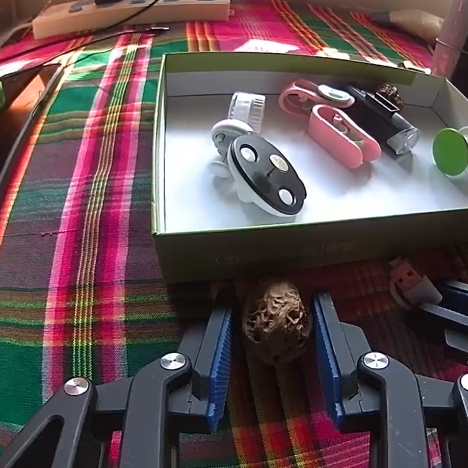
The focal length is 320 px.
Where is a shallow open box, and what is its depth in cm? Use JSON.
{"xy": [324, 244], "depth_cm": 12.8}
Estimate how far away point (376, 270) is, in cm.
15.1
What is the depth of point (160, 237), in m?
0.102
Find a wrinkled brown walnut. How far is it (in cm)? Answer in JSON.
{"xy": [277, 323], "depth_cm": 10.0}
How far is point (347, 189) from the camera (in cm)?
18.1
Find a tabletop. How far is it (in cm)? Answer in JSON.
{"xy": [9, 305], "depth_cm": 10.7}
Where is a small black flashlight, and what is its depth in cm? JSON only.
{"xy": [383, 119], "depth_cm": 20.2}
